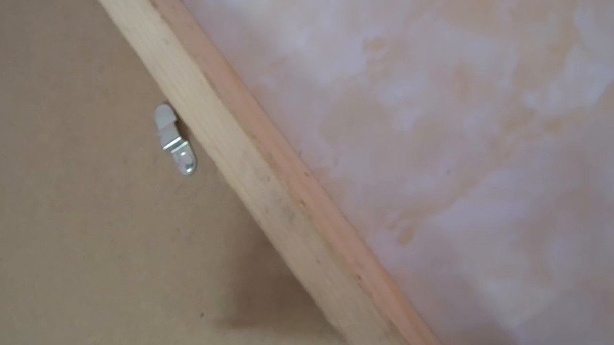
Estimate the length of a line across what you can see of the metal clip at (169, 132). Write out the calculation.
Actual size ≈ 2.6 cm
Edges: (157, 106), (189, 174)
Size in the image = √((189 − 157)² + (174 − 106)²) = 75 px
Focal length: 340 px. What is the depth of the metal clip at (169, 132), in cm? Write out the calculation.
Depth = focal length × actual size / size in the image = 340 × 2.6 / 75 = 11.8 cm
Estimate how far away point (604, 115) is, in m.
0.083
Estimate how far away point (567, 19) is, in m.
0.083
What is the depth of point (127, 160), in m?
0.130
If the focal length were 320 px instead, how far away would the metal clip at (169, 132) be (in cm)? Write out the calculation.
Depth = focal length × actual size / size in the image = 320 × 2.6 / 75 = 11.1 cm
